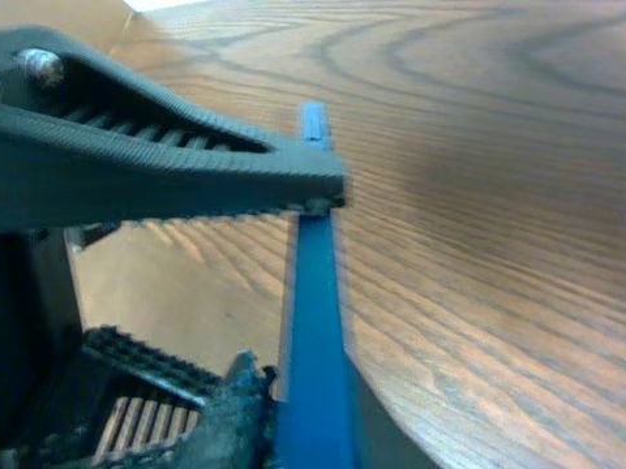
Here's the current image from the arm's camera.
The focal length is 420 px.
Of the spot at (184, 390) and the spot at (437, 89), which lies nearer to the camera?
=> The spot at (184, 390).
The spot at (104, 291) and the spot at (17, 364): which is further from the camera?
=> The spot at (104, 291).
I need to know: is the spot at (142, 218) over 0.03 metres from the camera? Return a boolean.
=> True
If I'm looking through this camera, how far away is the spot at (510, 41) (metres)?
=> Roughly 0.331 metres.
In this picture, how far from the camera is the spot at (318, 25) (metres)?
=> Roughly 0.462 metres.
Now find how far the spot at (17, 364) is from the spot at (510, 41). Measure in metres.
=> Roughly 0.368 metres.
